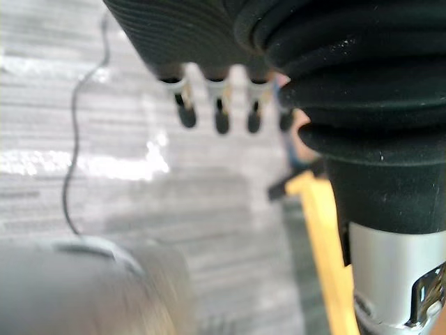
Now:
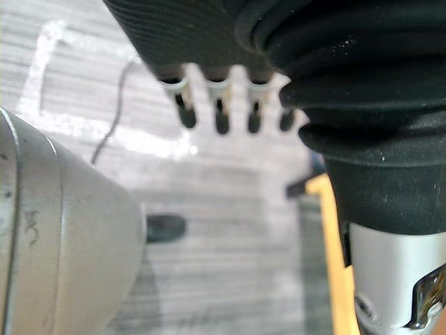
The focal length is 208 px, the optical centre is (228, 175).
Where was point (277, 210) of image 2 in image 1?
[261, 215]
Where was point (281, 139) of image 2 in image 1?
[256, 141]
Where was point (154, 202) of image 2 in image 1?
[128, 229]
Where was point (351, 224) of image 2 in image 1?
on the gripper
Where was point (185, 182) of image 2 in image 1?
[160, 202]
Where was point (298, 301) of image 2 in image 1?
[294, 304]
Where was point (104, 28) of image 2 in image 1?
[49, 49]
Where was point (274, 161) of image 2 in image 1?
[251, 164]
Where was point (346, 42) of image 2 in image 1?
on the gripper
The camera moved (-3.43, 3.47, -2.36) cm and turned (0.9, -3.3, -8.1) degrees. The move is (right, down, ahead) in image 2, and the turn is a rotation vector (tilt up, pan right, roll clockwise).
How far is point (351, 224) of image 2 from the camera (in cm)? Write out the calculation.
Match in image 1: it moves with the camera, so can't triangulate
Estimated depth: about 8.6 cm
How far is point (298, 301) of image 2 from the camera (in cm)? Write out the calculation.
Match in image 1: (294, 304)
Lens distortion: small
Corrected for the turn = (294, 304) rotated by (-0.9, 3.3, 8.1) degrees = (288, 320)
Parallax in y = 320 - 301 = 19 px
Pixels from centre = 320 - 175 = 145 px
Depth = (focal length * move down - pixels from centre * move ahead) / parallax = (208 * 3.47 - 145 * (-2.36)) / 19 = (721.76 - (-342.2)) / 19 = 1063.96 / 19 = 56.0 cm
